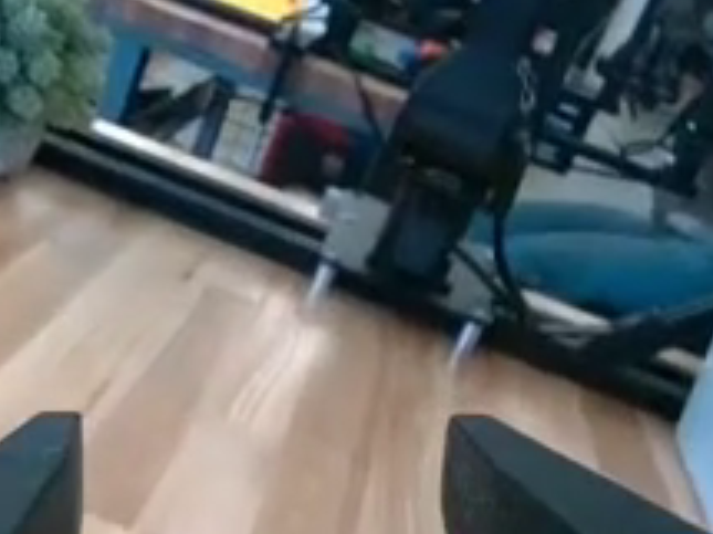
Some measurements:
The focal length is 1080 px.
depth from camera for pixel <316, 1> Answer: 213.1 cm.
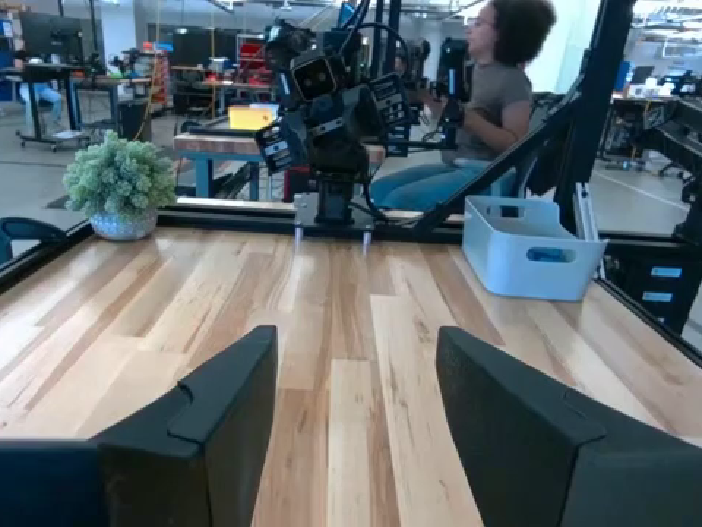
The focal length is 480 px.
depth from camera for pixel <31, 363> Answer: 38.9 cm.
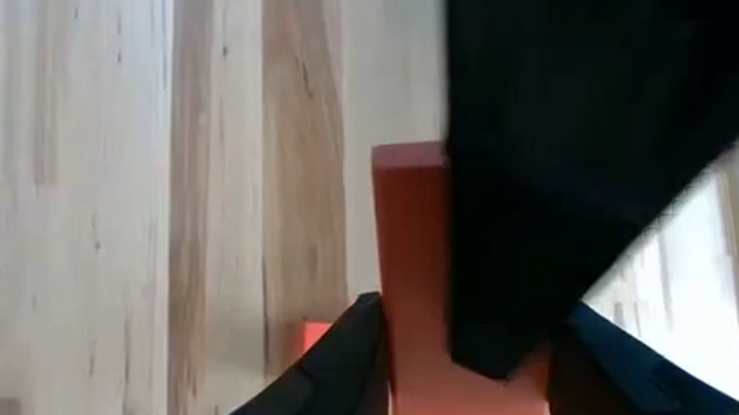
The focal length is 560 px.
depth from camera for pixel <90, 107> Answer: 27.4 cm.
